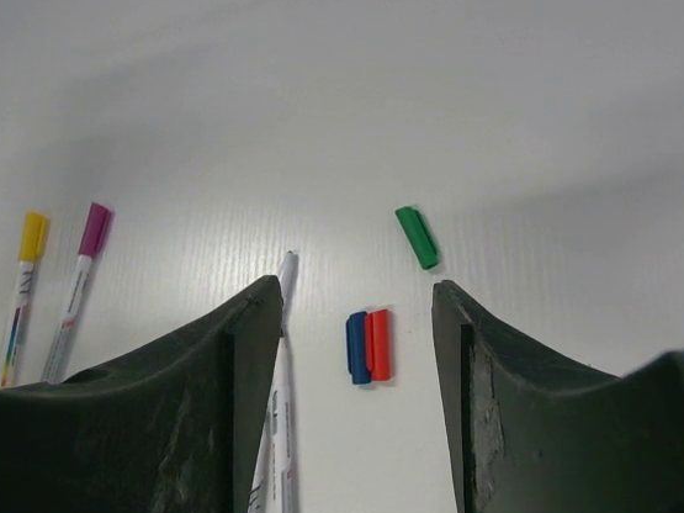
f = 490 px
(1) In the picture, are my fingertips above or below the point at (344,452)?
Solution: The fingertips appear above the point at (344,452) in the picture.
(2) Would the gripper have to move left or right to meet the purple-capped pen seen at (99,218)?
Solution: Left, as far as I can tell.
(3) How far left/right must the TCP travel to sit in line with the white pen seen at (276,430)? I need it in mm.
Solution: For the white pen seen at (276,430): 55 mm to the left.
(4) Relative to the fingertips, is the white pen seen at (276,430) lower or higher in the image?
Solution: In the image, the white pen seen at (276,430) appears lower than the fingertips.
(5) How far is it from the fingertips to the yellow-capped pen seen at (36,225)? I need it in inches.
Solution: Roughly 13.7 in.
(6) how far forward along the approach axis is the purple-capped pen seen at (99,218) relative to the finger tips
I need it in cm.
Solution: Approx. 15.4 cm.
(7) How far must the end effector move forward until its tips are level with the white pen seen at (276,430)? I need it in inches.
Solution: 0.3 in or so.
